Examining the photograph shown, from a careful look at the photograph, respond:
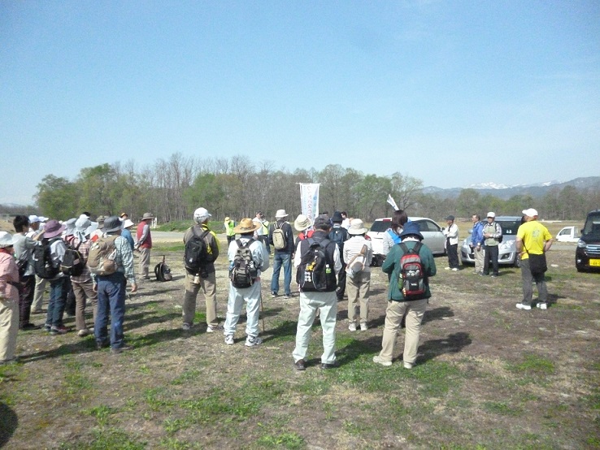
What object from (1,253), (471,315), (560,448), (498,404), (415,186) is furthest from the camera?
(415,186)

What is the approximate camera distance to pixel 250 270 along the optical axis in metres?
6.04

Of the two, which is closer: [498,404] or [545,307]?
[498,404]

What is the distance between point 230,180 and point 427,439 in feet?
198

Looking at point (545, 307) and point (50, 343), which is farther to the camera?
point (545, 307)

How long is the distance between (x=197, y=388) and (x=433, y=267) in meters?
3.25

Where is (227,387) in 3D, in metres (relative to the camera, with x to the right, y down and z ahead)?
(-0.86, 1.91, 4.92)

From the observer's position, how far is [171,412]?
431 centimetres

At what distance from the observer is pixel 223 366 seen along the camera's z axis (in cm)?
558

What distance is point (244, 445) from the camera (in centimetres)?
369

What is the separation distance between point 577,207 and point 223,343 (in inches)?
3452

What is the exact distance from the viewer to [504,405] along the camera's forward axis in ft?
14.3

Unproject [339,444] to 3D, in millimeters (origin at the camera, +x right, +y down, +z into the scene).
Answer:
(347, 1934, 3680)

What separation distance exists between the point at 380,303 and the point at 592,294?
5250 millimetres

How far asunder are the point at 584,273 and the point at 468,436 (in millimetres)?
12123

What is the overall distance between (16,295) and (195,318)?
3.18 m

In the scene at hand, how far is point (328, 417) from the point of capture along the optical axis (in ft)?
13.6

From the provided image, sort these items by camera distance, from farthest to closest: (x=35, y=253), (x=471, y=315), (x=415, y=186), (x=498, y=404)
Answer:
(x=415, y=186) → (x=471, y=315) → (x=35, y=253) → (x=498, y=404)

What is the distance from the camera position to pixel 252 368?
18.1 ft

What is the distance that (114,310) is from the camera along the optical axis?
19.9 ft

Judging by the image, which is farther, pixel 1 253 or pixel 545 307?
pixel 545 307

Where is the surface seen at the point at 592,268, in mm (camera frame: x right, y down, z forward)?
(9200, 1369, 13172)

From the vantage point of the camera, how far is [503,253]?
14008 millimetres
